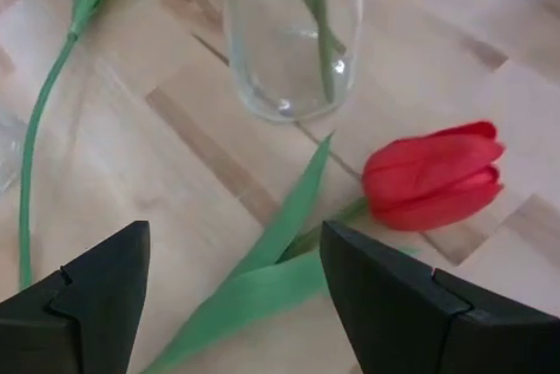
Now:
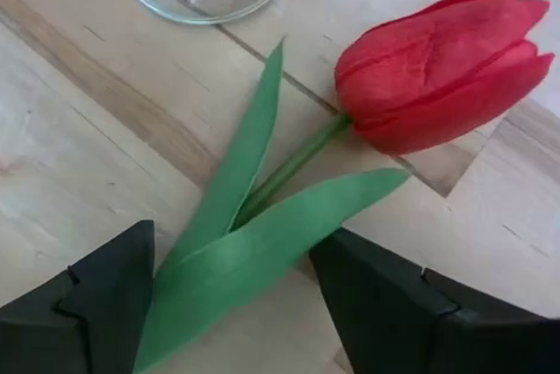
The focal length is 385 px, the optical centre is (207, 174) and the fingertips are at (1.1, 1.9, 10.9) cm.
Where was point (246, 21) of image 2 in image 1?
[317, 121]
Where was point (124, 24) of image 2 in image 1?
[231, 116]
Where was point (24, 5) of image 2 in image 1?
[169, 101]
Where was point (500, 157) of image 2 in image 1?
[507, 240]
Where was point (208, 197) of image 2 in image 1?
[263, 238]
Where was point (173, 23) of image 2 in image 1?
[264, 119]
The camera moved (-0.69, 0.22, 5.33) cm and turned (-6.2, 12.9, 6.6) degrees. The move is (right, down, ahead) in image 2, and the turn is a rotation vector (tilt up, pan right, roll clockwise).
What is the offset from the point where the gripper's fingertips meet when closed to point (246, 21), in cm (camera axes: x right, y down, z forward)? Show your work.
Same point in image 1: (317, 121)
Lens distortion: small
With the camera's turn undone = (317, 121) rotated by (6.2, -12.9, -6.6) degrees = (220, 73)
Disparity in y = 73 - 21 = 52 px
Pixels from centre = 73 - 174 = -101 px
Depth = (focal length * move down - pixels from centre * move ahead) / disparity = (385 * 0.22 - (-101) * 5.33) / 52 = (84.7 - (-538.33)) / 52 = 623.03 / 52 = 12.0 cm
Right of the camera = (x - centre x) * depth / focal length = (246 - 207) * 12.0 / 385 = 1.2 cm
Down from the camera = (y - centre y) * depth / focal length = (21 - 174) * 12.0 / 385 = -4.8 cm
From the fingertips = (right, down, depth) - fingertips = (1.2, -4.8, 12.0) - (1.1, 1.9, 10.9) = (0.1, -6.7, 1.1) cm
Between the fingers? no
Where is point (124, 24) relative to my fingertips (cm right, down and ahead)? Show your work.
Same point in image 1: (231, 116)
Lens distortion: small
With the camera's turn undone = (231, 116) rotated by (6.2, -12.9, -6.6) degrees = (134, 74)
Disparity in y = 74 - 24 = 50 px
Pixels from centre = 74 - 174 = -100 px
Depth = (focal length * move down - pixels from centre * move ahead) / disparity = (385 * 0.22 - (-100) * 5.33) / 50 = (84.7 - (-533)) / 50 = 617.7 / 50 = 12.4 cm
Right of the camera = (x - centre x) * depth / focal length = (124 - 207) * 12.4 / 385 = -2.7 cm
Down from the camera = (y - centre y) * depth / focal length = (24 - 174) * 12.4 / 385 = -4.8 cm
From the fingertips = (right, down, depth) - fingertips = (-2.7, -4.8, 12.4) - (1.1, 1.9, 10.9) = (-3.8, -6.7, 1.5) cm
Between the fingers? no
